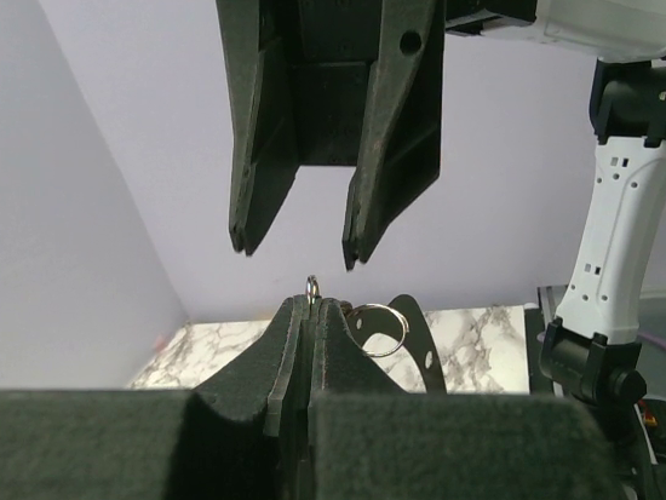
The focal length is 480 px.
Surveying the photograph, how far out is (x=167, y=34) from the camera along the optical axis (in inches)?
30.66

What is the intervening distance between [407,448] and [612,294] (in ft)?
1.587

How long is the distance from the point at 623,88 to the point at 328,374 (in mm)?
451

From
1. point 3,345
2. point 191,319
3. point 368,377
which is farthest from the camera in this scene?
point 191,319

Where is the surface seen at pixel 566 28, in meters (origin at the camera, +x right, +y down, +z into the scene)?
(0.165, -0.157, 0.332)

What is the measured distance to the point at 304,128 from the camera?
0.220 m

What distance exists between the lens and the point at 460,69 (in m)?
0.680

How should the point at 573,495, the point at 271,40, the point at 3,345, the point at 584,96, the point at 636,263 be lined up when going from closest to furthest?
1. the point at 573,495
2. the point at 271,40
3. the point at 636,263
4. the point at 584,96
5. the point at 3,345

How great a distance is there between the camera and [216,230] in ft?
3.113

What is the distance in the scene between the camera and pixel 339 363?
9.1cm

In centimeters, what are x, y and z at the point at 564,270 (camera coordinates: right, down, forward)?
(38.6, 3.4, 78.5)

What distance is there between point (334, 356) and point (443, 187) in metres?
0.713

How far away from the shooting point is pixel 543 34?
1.090 ft

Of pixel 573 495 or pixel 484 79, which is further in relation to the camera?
pixel 484 79

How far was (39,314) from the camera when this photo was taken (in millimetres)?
761

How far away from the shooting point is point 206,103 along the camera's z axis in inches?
32.32

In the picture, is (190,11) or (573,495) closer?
(573,495)

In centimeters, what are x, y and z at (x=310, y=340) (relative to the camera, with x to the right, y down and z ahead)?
(-0.5, 2.0, 10.6)

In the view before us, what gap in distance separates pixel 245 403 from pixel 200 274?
990 millimetres

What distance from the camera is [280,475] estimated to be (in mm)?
63

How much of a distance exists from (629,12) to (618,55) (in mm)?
39

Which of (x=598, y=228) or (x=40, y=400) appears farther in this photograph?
(x=598, y=228)

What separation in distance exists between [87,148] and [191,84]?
24.2 cm
